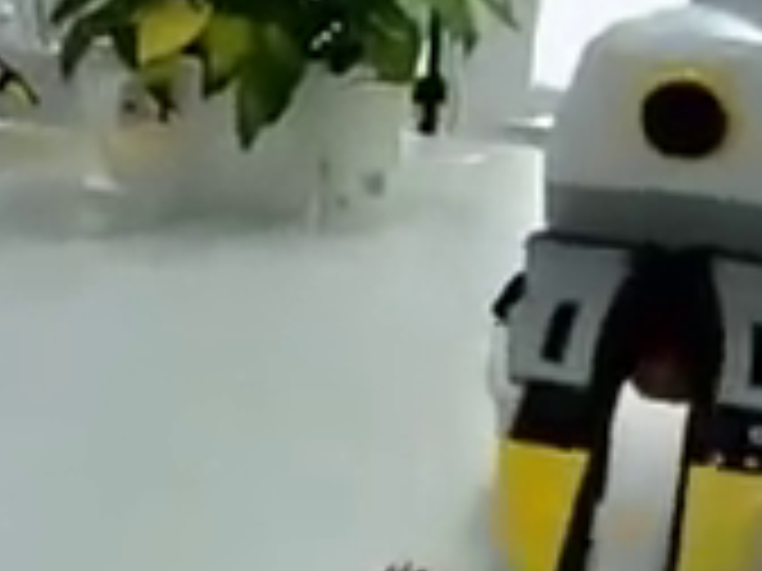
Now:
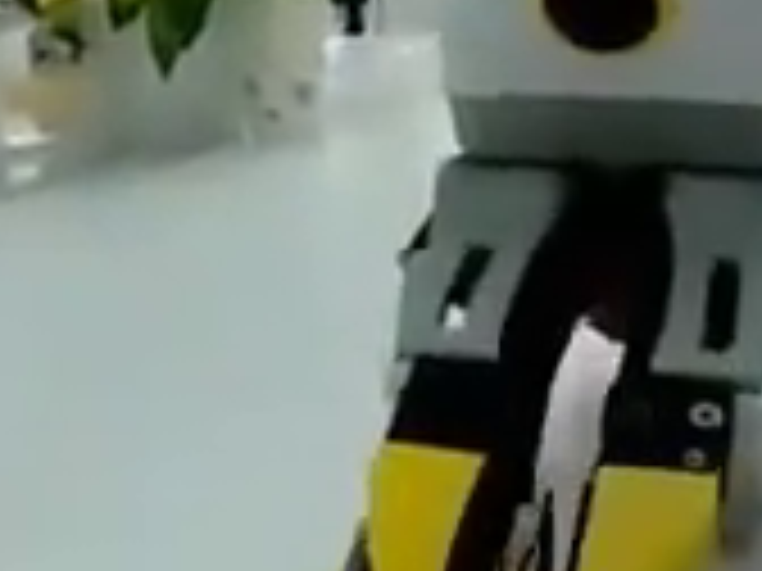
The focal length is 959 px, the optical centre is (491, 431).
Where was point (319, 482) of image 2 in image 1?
[349, 527]
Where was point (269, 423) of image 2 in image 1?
[309, 472]
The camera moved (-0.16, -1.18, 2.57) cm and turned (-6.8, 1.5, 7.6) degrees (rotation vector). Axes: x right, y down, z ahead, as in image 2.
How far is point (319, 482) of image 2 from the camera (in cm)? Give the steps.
Match in image 1: (349, 527)
Lens distortion: small
With the camera's turn undone = (349, 527) rotated by (6.8, -1.5, -7.6) degrees = (331, 433)
Parallax in y = 433 - 482 = -49 px
Pixels from centre = 433 - 431 = 2 px
Depth = (focal length * move down - pixels from centre * move ahead) / parallax = (959 * (-1.18) - 2 * 2.57) / (-49) = (-1131.62 - 5.14) / (-49) = -1136.76 / (-49) = 23.2 cm
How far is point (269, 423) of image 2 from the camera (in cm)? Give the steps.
Match in image 1: (309, 472)
Lens distortion: small
With the camera's turn undone = (309, 472) rotated by (6.8, -1.5, -7.6) degrees = (282, 384)
Parallax in y = 384 - 423 = -39 px
Pixels from centre = 384 - 431 = -47 px
Depth = (focal length * move down - pixels from centre * move ahead) / parallax = (959 * (-1.18) - (-47) * 2.57) / (-39) = (-1131.62 - (-120.79)) / (-39) = -1010.83 / (-39) = 25.9 cm
